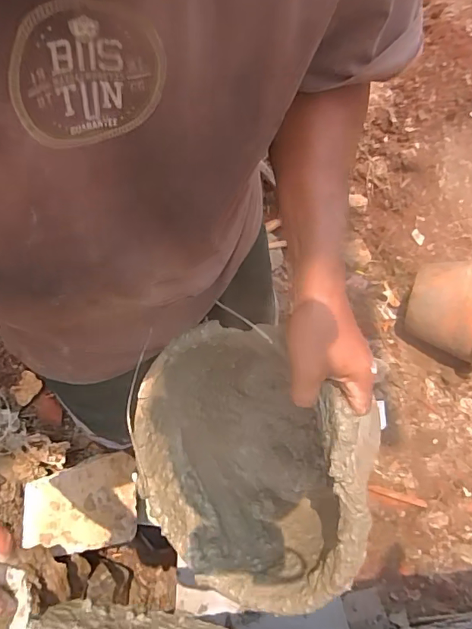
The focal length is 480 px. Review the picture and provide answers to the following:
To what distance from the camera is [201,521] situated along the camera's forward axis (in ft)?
1.818

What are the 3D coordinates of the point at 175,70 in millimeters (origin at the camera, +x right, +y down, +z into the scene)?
(-30, -120, 237)

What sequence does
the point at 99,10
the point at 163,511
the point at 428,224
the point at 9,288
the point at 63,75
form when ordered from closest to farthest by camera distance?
the point at 99,10, the point at 63,75, the point at 9,288, the point at 163,511, the point at 428,224

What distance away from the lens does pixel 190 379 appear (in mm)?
551

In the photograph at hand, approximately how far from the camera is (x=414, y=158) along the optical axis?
145.2 cm

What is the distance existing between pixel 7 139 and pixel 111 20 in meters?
0.071

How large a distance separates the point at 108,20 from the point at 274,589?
0.497m

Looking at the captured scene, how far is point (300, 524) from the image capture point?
1.872ft

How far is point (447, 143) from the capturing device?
4.871ft

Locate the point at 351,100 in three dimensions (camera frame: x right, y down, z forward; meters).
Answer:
(0.087, -0.161, 0.366)

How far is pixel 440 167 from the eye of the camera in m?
1.466

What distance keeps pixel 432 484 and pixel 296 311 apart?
94.1 centimetres

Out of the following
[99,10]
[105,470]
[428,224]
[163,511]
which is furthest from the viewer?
[428,224]

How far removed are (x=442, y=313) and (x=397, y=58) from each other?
3.084ft

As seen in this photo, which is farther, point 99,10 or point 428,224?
point 428,224

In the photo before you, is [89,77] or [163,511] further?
[163,511]

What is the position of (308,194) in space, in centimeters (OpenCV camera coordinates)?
(5.6, -9.3, 37.4)

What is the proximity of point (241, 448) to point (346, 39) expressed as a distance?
47.8 centimetres

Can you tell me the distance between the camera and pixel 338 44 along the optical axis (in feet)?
1.041

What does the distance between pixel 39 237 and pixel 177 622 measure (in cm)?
33.7

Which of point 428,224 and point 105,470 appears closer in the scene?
point 105,470

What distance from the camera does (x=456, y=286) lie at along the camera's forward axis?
1.182 m

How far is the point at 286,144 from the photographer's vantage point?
384 millimetres
